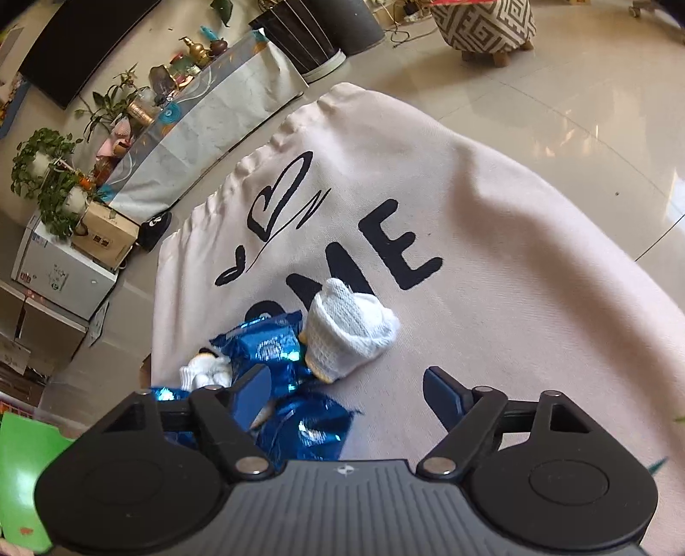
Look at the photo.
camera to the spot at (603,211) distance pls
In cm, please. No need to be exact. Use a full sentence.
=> The spot at (603,211) is at a depth of 41 centimetres.
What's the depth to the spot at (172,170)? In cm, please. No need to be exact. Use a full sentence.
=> Looking through the camera, the spot at (172,170) is about 137 centimetres away.
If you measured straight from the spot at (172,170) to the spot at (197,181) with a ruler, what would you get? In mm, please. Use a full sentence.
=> The distance separating the spot at (172,170) and the spot at (197,181) is roughly 156 millimetres.
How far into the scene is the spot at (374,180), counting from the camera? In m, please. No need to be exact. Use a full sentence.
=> In this image, the depth of the spot at (374,180) is roughly 0.28 metres.
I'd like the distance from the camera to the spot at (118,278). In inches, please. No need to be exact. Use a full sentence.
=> Along the camera's viewing axis, the spot at (118,278) is 65 inches out.
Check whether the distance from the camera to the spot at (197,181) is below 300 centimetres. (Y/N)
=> Y
